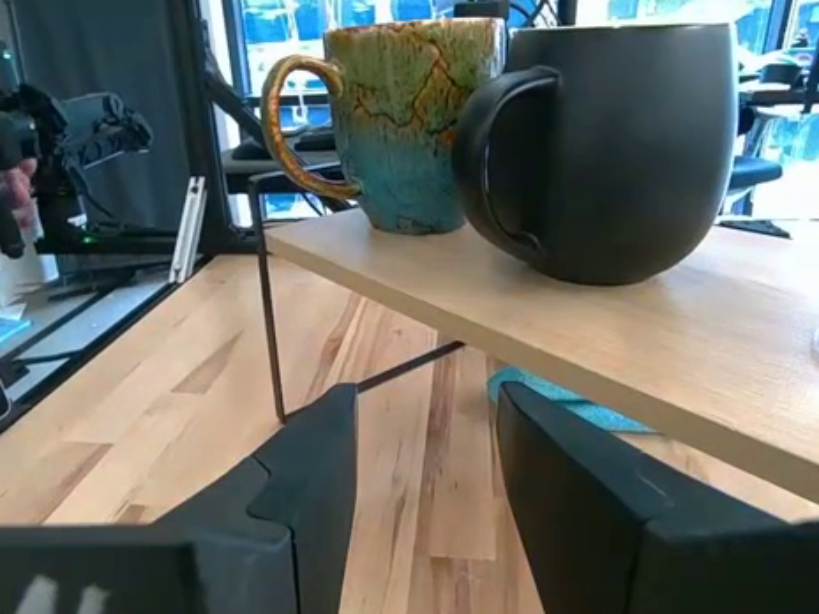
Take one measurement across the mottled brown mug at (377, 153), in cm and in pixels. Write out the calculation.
True size ≈ 10.9 cm
Edge pixels: (373, 224), (386, 25)
Size in the image = √((386 - 373)² + (224 - 25)²) = 199 px
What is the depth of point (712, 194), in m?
0.24
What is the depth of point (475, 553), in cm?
29.9
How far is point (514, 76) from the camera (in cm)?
22.0
